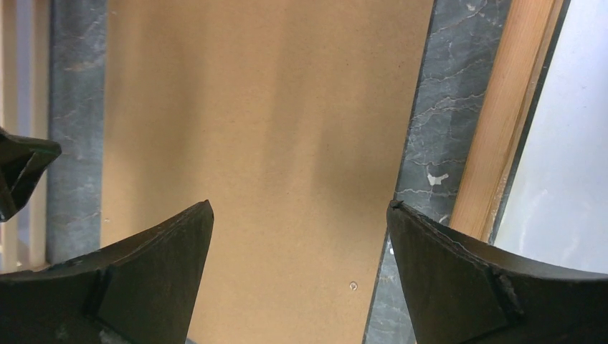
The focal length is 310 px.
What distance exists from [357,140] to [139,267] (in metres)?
0.145

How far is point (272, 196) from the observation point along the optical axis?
0.231 metres

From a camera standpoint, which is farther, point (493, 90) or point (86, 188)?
point (86, 188)

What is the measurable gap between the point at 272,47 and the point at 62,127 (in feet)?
1.028

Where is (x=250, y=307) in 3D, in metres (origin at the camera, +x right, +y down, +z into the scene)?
(-0.042, 0.109, 0.252)

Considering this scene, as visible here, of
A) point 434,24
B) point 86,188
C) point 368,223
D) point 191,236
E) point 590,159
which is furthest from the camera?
point 86,188

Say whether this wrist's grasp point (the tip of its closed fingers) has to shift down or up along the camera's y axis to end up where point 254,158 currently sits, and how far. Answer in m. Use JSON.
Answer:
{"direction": "up", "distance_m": 0.028}

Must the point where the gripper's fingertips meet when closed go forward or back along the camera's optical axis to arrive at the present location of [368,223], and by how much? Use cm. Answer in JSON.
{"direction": "forward", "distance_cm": 4.8}

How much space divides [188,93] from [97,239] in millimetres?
222

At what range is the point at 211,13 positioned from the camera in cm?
24.3

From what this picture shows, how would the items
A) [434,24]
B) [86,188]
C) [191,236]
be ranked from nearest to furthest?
[191,236], [434,24], [86,188]

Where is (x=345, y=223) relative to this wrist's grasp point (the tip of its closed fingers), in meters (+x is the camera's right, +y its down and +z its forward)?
(0.030, 0.017, 0.056)

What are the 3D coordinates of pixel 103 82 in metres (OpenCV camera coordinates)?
(-0.209, -0.096, 0.322)

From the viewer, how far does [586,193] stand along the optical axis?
0.144m

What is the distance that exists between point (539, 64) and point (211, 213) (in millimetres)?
172

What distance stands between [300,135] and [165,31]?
0.164 m

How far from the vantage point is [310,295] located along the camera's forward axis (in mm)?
223

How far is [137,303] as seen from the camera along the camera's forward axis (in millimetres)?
82

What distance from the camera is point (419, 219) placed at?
0.114m

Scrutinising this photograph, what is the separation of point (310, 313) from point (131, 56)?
0.283m

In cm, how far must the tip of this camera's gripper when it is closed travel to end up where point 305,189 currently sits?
6.8

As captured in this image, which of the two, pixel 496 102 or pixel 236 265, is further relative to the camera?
pixel 236 265

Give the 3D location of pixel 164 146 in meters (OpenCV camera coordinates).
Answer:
(-0.127, -0.025, 0.285)

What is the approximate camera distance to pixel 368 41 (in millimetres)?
186

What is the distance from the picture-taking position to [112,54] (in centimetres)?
31.1

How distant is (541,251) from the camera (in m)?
0.154

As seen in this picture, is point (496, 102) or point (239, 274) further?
point (239, 274)
